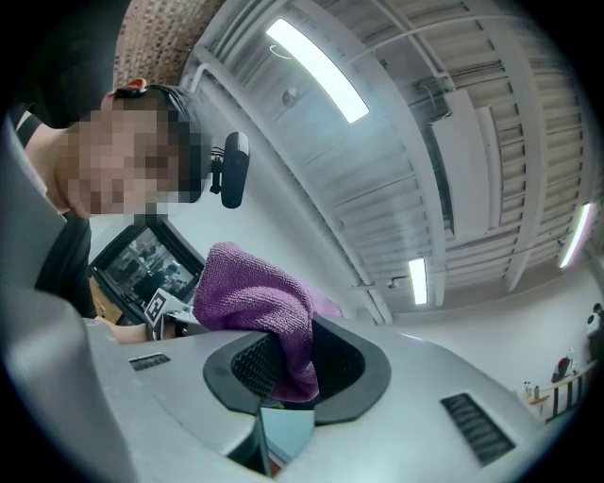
Input: From the camera, how far is the surface at (191, 293)? Round it.
Output: 1.4 metres
Input: I'm trying to figure out how much farther back the surface at (375, 257) is than the surface at (232, 228). Any idea? Round it.
Output: 0.8 metres
Input: Estimate the camera's range to the surface at (322, 253). Round it.
Output: 3.0 metres
Input: Compare the depth of the surface at (349, 203) and the surface at (311, 202); which is closer to the camera?
Output: The surface at (311, 202)
Input: Give the depth of the surface at (276, 192) relative to the camera. Round it.
Output: 2.4 metres
Input: How far from the surface at (276, 192) is the surface at (191, 293)? Round it.
Output: 2.0 metres
